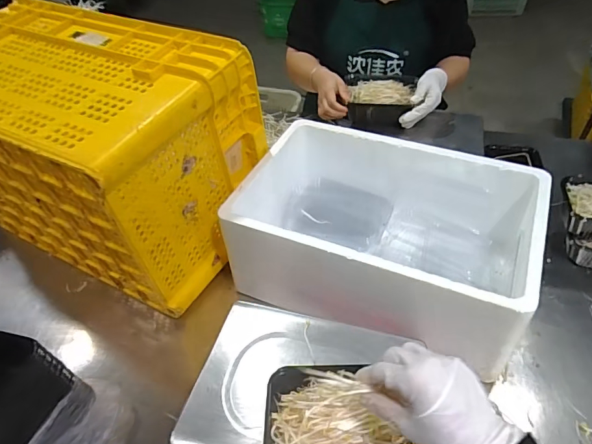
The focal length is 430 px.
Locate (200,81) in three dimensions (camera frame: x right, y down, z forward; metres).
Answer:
(-0.137, -0.203, 0.634)

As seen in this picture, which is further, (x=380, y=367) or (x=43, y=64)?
(x=43, y=64)

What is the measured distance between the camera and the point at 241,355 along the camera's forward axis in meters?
0.620

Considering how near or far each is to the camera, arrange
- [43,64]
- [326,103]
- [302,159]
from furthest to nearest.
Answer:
1. [326,103]
2. [302,159]
3. [43,64]

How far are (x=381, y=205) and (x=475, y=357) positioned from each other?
0.352 metres

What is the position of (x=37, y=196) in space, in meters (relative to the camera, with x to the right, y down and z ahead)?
(-0.407, -0.040, 0.700)

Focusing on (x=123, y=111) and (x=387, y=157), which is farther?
(x=387, y=157)

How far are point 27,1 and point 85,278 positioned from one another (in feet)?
1.841

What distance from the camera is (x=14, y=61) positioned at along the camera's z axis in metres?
0.735

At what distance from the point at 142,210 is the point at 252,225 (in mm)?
159

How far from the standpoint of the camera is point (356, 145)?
84.3 cm

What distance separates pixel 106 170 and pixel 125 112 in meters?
0.108

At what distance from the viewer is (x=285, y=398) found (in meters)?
0.501

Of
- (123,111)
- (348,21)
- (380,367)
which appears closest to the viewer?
(380,367)

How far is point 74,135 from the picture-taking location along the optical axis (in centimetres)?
57.8

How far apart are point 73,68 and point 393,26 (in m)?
0.741

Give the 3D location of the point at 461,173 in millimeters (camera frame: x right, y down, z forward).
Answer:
(306, -89, 793)

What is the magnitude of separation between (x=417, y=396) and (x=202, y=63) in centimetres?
54.3

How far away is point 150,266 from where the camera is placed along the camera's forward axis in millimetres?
696

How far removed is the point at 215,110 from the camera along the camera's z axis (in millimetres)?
691

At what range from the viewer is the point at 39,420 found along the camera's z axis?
533mm

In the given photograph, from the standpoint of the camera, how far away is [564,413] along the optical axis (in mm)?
633

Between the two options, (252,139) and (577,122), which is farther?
(577,122)
